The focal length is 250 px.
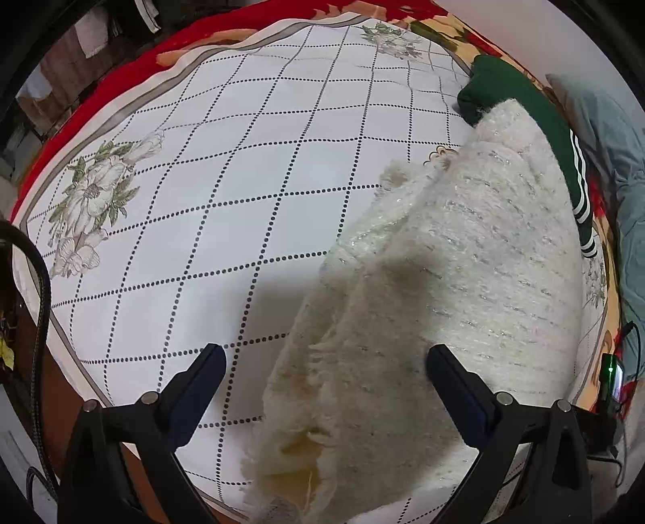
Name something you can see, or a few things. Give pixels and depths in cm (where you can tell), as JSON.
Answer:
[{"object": "white bedsheet", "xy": [242, 161], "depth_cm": 17.6}, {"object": "dark green garment", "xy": [535, 99]}]

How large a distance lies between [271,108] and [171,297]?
188 millimetres

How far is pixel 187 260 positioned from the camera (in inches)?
5.83

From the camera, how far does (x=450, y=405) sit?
0.074 m

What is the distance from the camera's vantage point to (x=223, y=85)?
19.0 centimetres

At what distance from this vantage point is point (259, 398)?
14.5 centimetres

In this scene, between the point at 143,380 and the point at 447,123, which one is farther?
the point at 447,123

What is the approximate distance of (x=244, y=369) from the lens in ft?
0.480

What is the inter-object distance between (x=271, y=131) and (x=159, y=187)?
0.107m

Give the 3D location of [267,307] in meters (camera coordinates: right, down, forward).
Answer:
(-0.036, 0.021, 0.155)

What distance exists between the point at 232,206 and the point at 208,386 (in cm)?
12.6

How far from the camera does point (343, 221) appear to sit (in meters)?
0.178

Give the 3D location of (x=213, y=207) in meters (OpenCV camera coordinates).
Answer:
(-0.079, -0.048, 0.161)

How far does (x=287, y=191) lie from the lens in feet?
0.575

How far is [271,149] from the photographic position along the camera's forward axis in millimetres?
183

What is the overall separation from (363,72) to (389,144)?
130 millimetres
